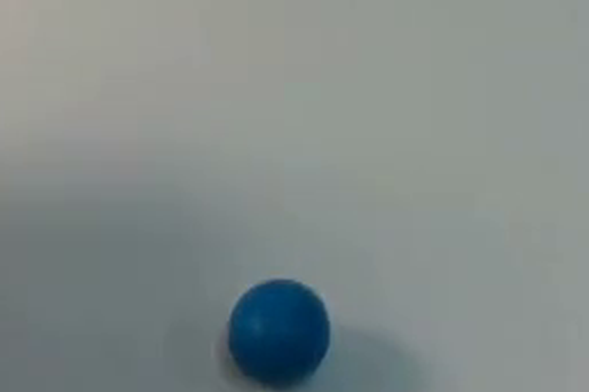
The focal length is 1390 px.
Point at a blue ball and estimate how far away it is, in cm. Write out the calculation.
Position in the image: (276, 322)
Edges: (278, 280), (278, 386)
Span in pixels = 386 − 280 = 106 px
Real span ≈ 4.3 cm
Depth = focal length × real span / span in pixels = 1390 × 4.3 / 106 = 56.4 cm
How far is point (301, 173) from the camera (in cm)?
67.5
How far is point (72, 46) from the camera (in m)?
0.722
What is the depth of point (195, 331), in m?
0.608
